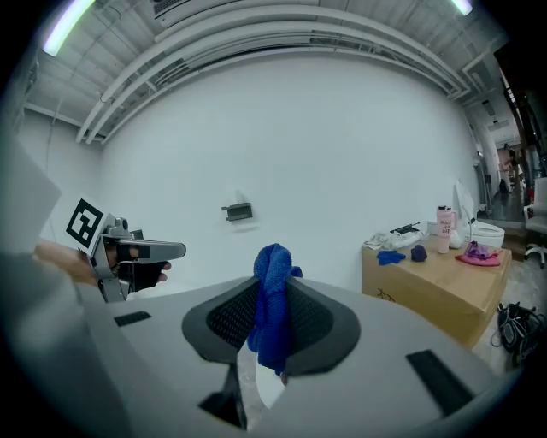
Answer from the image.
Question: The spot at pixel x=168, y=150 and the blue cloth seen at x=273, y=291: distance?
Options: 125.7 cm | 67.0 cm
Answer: 125.7 cm

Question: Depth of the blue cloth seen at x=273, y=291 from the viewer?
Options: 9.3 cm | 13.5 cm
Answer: 9.3 cm

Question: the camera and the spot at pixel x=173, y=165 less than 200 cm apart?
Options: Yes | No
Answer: Yes

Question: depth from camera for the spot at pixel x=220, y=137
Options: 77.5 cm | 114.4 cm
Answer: 77.5 cm

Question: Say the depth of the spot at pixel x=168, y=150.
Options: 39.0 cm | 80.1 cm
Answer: 80.1 cm

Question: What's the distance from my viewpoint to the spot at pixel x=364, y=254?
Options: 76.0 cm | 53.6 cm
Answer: 76.0 cm

